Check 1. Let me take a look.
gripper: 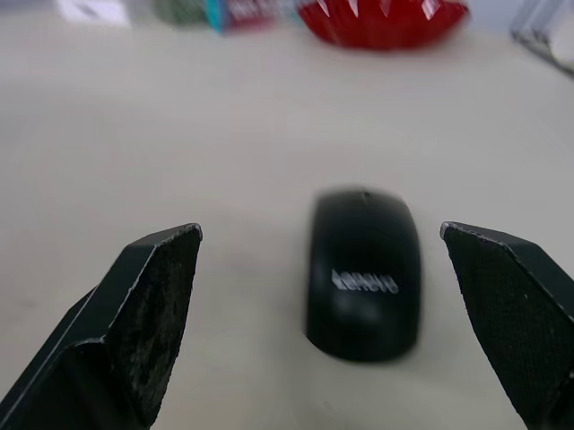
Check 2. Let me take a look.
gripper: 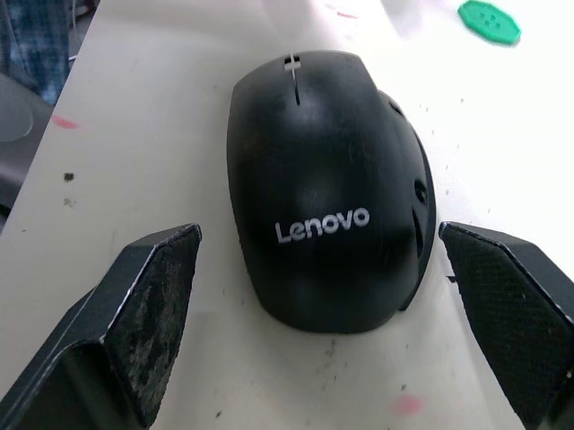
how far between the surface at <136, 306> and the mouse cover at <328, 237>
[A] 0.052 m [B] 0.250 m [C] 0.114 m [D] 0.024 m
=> A
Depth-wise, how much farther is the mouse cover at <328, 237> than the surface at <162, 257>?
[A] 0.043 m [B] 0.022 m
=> B
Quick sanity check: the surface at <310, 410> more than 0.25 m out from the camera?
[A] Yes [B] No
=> B
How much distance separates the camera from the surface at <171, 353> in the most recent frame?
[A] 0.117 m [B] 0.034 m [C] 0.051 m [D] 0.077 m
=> D
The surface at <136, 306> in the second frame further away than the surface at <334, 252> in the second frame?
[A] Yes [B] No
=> B
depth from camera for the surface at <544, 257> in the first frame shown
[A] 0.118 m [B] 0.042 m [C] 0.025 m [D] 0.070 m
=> D
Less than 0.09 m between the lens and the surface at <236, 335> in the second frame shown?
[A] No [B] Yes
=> A
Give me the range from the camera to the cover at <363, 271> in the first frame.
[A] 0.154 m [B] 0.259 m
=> A
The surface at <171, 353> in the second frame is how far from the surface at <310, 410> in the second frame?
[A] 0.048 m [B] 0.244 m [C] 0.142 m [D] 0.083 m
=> A
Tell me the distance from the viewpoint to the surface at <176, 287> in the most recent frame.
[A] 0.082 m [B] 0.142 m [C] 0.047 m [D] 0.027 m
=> A
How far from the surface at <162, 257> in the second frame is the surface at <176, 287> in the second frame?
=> 0.011 m
